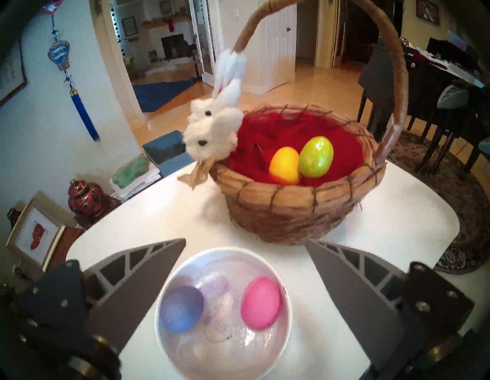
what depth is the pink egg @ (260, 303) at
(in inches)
Depth: 7 in.

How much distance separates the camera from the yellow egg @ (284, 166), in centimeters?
I'd say 21 cm.

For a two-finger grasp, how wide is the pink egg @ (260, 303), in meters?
Approximately 0.04 m.

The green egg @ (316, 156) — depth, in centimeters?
I'd say 19 cm.

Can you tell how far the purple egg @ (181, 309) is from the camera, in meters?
0.17 m from the camera.

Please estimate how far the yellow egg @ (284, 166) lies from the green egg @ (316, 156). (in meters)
Roughly 0.04 m.

